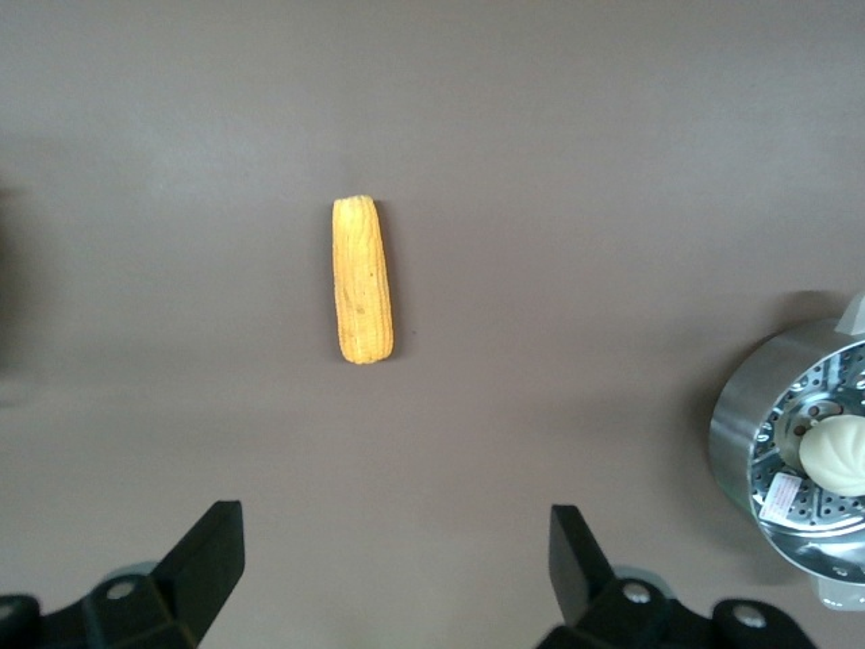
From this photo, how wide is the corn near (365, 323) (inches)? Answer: 1.9 in
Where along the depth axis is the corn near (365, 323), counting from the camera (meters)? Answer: 0.475 m
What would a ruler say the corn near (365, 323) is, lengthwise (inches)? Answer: 5.9 in
